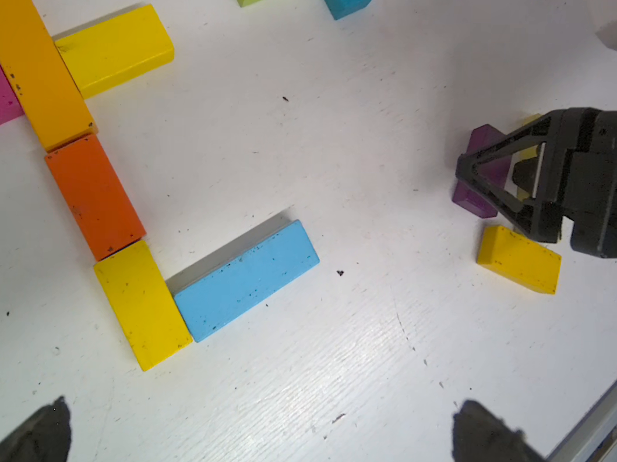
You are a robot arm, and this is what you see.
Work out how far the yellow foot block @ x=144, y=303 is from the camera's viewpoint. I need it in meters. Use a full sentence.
From the viewpoint of this photo, the yellow foot block @ x=144, y=303 is 0.212 meters away.

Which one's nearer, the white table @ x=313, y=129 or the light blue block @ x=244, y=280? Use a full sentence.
In the comparison between the white table @ x=313, y=129 and the light blue block @ x=244, y=280, the closer to the camera is the light blue block.

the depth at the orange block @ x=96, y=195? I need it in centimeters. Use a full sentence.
From the viewpoint of this photo, the orange block @ x=96, y=195 is 21.4 centimeters away.

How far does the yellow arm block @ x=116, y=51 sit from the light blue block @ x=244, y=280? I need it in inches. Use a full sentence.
distance from the light blue block @ x=244, y=280 to the yellow arm block @ x=116, y=51 is roughly 5.7 inches

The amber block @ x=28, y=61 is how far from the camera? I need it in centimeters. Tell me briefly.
The amber block @ x=28, y=61 sits 21.4 centimeters from the camera.

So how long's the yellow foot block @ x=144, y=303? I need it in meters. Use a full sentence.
The longest measurement of the yellow foot block @ x=144, y=303 is around 0.060 meters.

